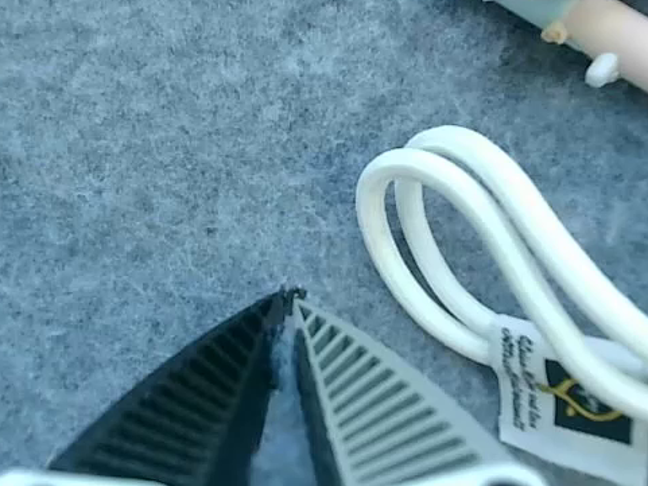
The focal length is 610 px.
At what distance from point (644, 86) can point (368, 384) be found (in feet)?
0.30

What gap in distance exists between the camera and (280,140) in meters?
0.14

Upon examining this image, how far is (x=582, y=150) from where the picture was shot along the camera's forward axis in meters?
0.13

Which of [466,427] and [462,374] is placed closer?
[466,427]

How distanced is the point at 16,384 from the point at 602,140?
0.14m

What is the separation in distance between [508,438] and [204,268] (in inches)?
2.87

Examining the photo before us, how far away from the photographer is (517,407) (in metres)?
0.13

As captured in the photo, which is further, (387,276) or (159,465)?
(387,276)

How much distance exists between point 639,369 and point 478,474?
43 mm

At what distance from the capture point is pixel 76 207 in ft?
0.45

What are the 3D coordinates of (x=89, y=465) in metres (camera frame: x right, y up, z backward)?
(-0.031, -0.029, -0.080)

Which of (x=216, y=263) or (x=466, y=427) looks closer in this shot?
(x=466, y=427)

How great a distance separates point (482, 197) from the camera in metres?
0.10

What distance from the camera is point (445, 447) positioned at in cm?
8.4

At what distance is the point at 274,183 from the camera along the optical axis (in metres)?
0.14

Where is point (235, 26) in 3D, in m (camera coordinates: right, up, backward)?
(-0.021, 0.051, -0.140)

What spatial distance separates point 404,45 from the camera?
0.14 metres

